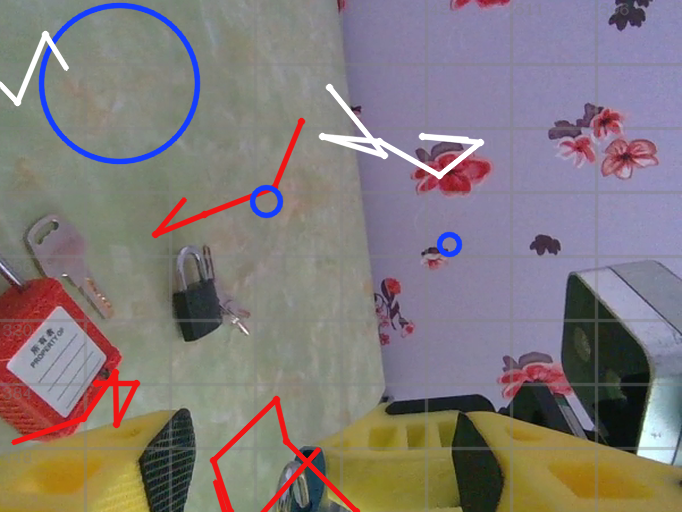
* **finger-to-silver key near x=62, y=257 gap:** 14.1 cm
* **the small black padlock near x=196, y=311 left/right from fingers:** left: 7.1 cm
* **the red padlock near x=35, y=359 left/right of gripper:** left
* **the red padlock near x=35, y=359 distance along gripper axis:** 4.2 cm
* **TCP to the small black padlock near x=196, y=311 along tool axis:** 13.3 cm
